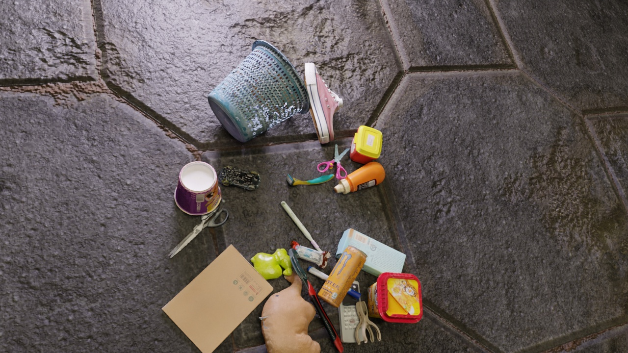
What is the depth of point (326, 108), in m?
1.231
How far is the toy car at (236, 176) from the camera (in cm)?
114.9
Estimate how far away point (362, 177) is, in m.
1.209
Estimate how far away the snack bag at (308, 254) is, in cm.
112.7
